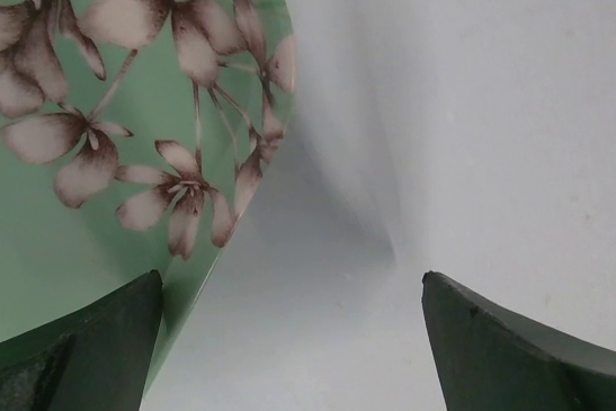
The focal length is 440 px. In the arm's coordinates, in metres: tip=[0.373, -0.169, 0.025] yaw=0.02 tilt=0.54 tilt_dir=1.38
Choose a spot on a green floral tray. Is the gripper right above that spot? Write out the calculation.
Green floral tray: pixel (112, 92)
Going straight down, the gripper lands at: (289, 273)
Offset right in the image ≈ -0.051 m
Offset up in the image ≈ 0.063 m
Image right, in the arm's axes = (cos(yaw), sin(yaw)) = (cos(0.02), sin(0.02)) = (1.000, 0.020)
Image up, in the arm's axes = (-sin(yaw), cos(yaw)) = (-0.020, 1.000)
Move = offset right × image right + offset up × image up = -0.051 × (1.000, 0.020) + 0.063 × (-0.020, 1.000) = (-0.052, 0.062) m
Goal = tip + move = (0.373, -0.169) + (-0.052, 0.062) = (0.321, -0.107) m
Distance to move = √((-0.052)² + 0.062²) = 0.081 m
Lined up (within 0.02 m)? 0.081 ≥ 0.02, so no
